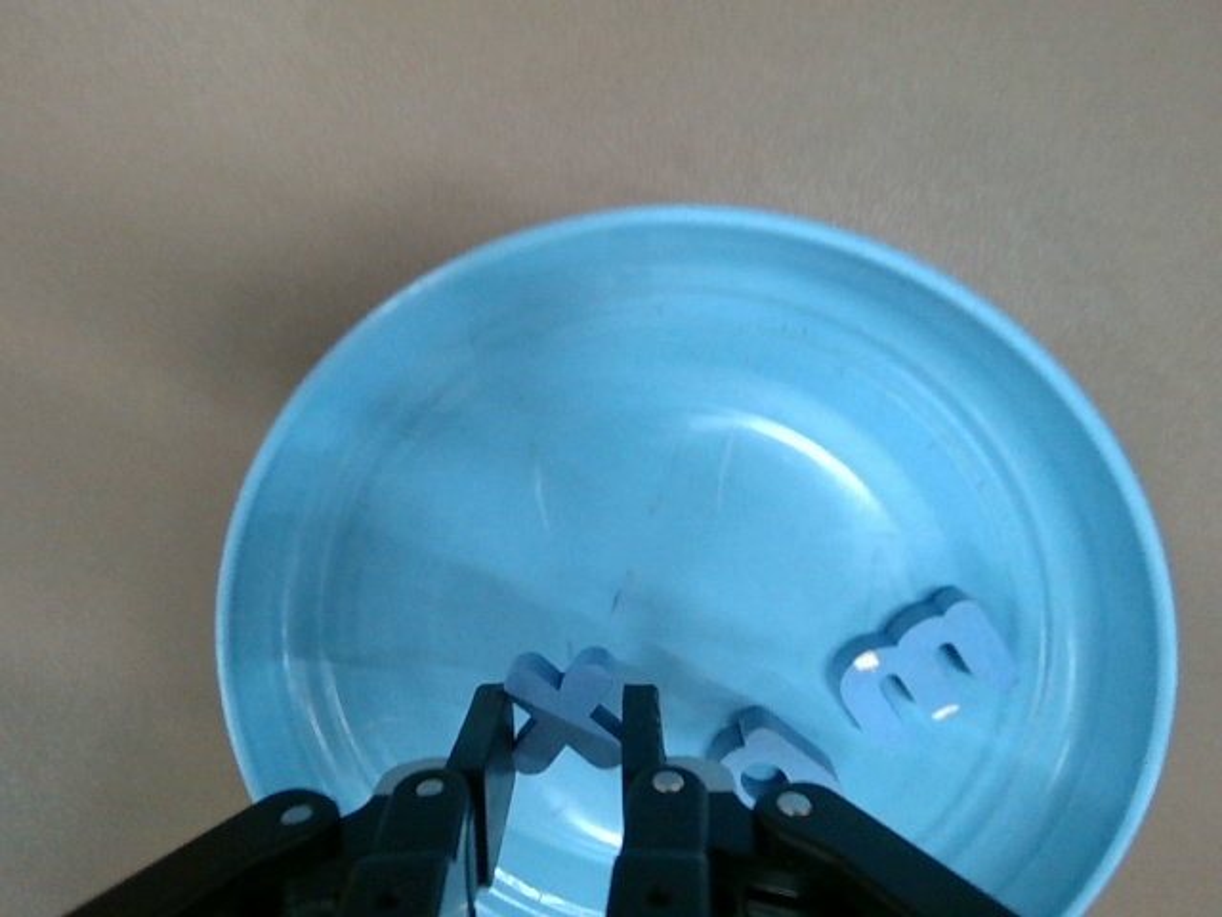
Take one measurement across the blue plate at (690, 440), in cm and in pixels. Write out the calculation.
Real span ≈ 18.1 cm
Opposite edges: (254, 465), (1171, 606)
Span in the image = √((1171 - 254)² + (606 - 465)²) = 928 px
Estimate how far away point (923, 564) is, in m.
0.16
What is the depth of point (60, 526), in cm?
18.3
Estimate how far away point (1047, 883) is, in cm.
15.8
